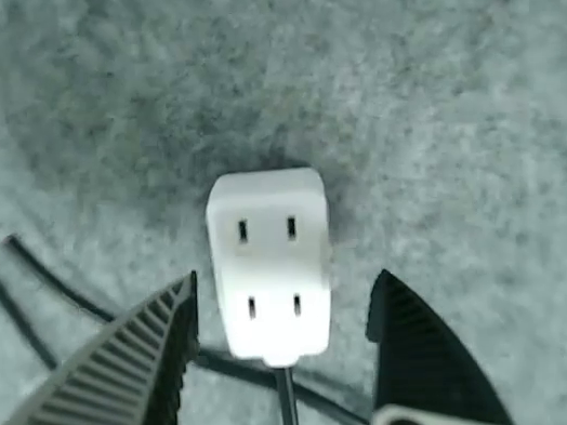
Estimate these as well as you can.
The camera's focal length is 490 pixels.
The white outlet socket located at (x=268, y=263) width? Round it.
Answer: 3cm
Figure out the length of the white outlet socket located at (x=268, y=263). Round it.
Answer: 5cm
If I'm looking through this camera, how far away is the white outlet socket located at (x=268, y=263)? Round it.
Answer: 12cm
